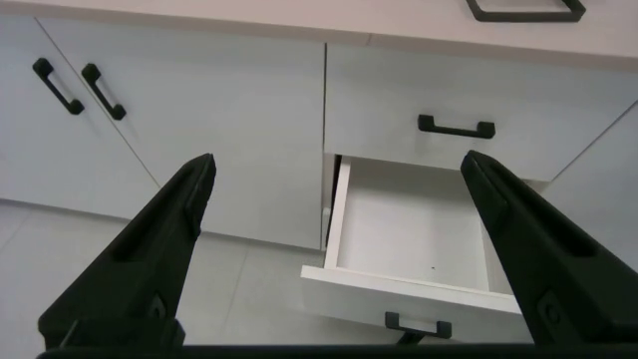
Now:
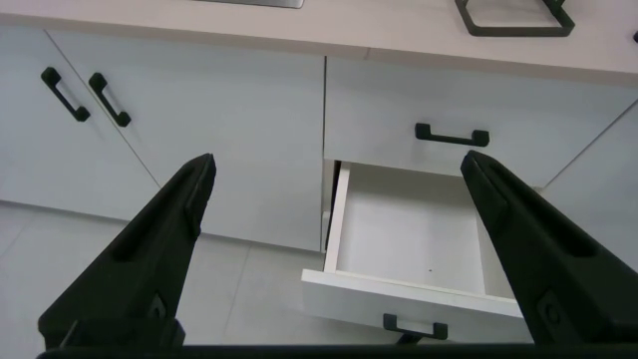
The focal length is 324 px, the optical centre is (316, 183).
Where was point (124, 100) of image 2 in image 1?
[118, 92]
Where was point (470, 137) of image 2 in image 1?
[475, 128]
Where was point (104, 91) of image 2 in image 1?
[97, 82]
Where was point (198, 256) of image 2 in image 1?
[198, 255]
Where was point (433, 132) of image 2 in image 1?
[436, 123]
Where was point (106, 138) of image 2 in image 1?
[100, 132]
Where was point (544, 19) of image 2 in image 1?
[553, 4]
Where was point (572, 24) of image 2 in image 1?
[583, 9]
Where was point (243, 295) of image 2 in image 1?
[242, 294]
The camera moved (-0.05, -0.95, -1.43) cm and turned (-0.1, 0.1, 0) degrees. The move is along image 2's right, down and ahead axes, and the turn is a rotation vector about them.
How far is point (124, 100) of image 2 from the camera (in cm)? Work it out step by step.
In image 1: (118, 92)
Lens distortion: small
Corrected for the turn = (118, 92) rotated by (0.1, -0.1, 0) degrees = (117, 91)
Parallax in y = 91 − 100 = -9 px, too small to triangulate
Estimated depth ≈ 50.8 cm
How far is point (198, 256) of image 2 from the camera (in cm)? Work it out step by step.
In image 1: (198, 255)
Lens distortion: small
Corrected for the turn = (198, 255) rotated by (0.1, -0.1, 0) degrees = (197, 254)
Parallax in y = 254 − 256 = -2 px, too small to triangulate
Estimated depth ≈ 93.9 cm
